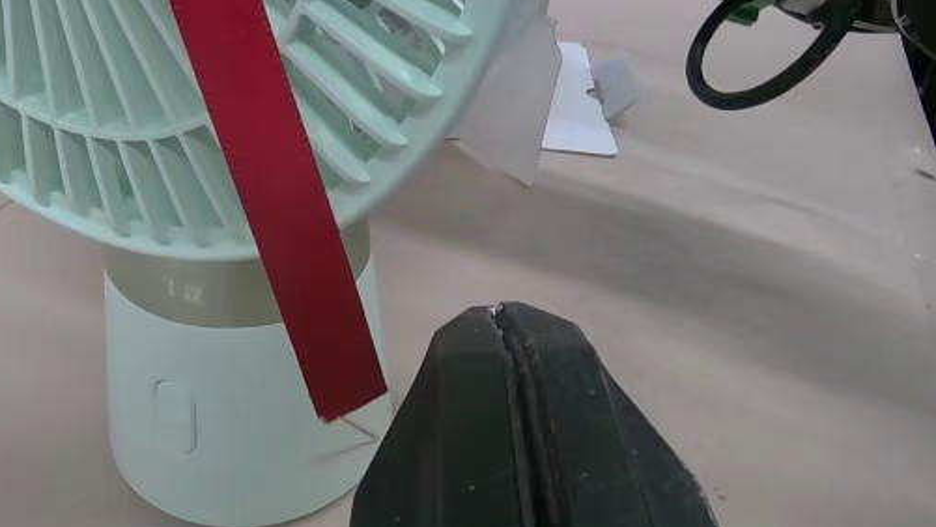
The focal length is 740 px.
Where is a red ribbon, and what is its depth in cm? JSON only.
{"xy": [247, 133], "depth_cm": 9.6}
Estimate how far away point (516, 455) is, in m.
0.065
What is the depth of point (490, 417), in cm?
6.8
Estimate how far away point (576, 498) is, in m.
0.061
